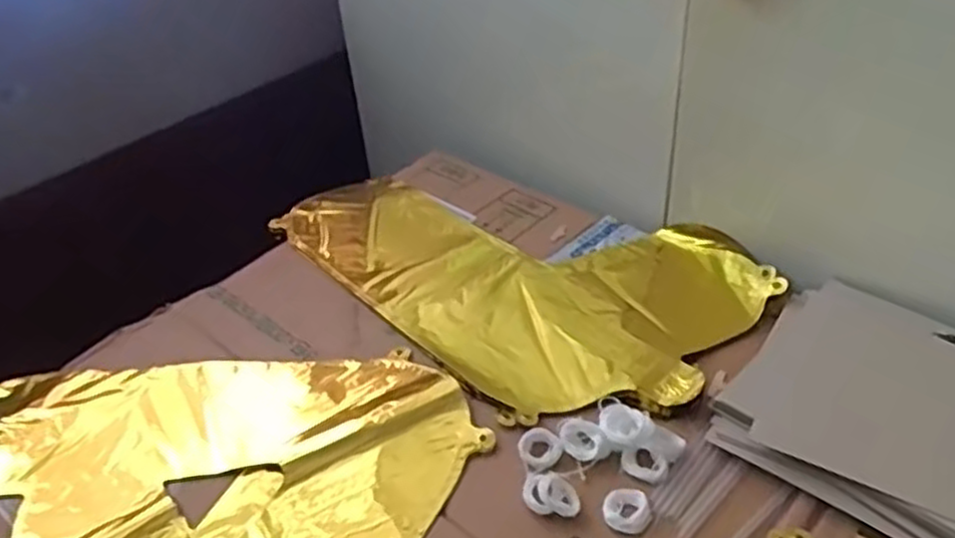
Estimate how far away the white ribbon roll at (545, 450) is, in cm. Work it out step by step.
Edge pixels: (517, 449), (563, 449)
Real size ≈ 2.9 cm
Size in the image = 563 − 517 = 46 px
Focal length ≈ 780 px
Depth = focal length × real size / size in the image = 780 × 2.9 / 46 = 49.2 cm
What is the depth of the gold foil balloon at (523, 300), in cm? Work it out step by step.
Edge pixels: (273, 219), (780, 294)
Real size ≈ 44.2 cm
Size in the image = √((780 − 273)² + (294 − 219)²) = 513 px
Depth = focal length × real size / size in the image = 780 × 44.2 / 513 = 67.2 cm
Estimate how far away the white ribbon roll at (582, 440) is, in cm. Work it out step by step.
Edge pixels: (560, 440), (605, 440)
Real size ≈ 2.9 cm
Size in the image = 605 − 560 = 45 px
Depth = focal length × real size / size in the image = 780 × 2.9 / 45 = 50.3 cm
